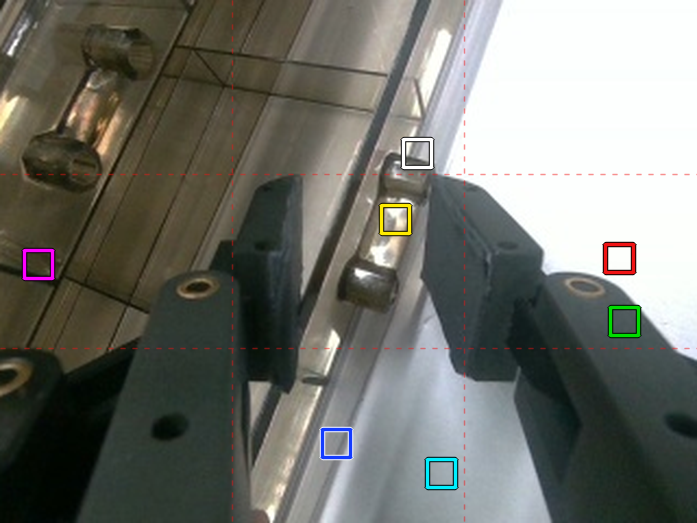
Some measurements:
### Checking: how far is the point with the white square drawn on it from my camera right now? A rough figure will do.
11cm.

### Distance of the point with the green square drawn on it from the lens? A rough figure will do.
7cm.

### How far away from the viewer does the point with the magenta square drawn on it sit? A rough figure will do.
9cm.

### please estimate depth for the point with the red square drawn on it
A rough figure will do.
10cm.

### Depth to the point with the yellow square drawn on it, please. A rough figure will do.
10cm.

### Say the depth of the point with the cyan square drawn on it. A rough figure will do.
10cm.

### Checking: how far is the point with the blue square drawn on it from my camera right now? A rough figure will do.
10cm.

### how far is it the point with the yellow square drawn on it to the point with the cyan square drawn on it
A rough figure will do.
6cm.

